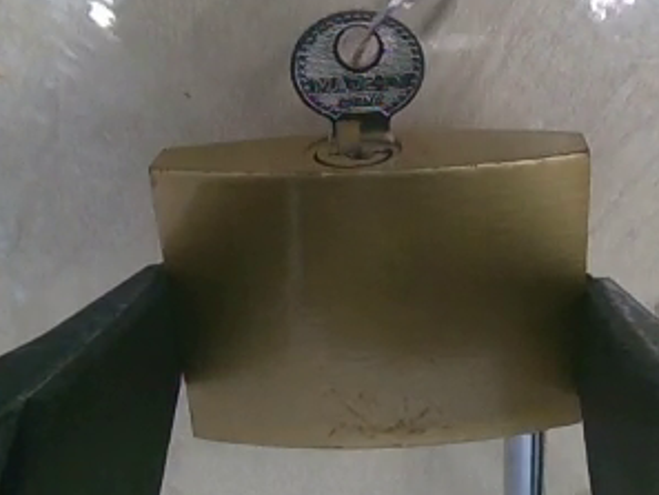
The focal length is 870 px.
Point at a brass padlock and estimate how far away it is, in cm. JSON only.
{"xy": [371, 276], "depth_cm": 12.7}
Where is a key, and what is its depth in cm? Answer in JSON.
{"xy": [358, 69], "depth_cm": 12.9}
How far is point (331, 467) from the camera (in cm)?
19.2
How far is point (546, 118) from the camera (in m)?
0.17
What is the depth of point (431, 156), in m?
0.13
